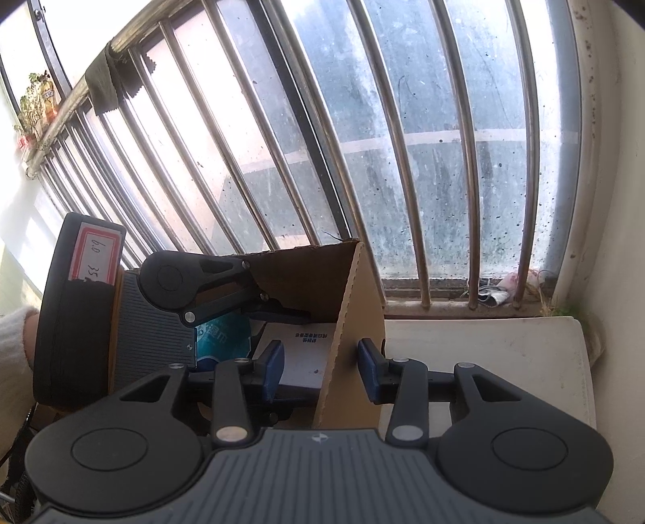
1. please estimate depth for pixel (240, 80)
approx. 17.0 inches
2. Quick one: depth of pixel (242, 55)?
approx. 16.9 inches
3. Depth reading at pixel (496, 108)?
approx. 14.9 inches
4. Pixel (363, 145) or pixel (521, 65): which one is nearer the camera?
pixel (521, 65)
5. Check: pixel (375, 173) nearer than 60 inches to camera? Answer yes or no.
yes
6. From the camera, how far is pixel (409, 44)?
approx. 13.8 inches
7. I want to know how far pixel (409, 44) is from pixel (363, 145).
approx. 8.8 inches
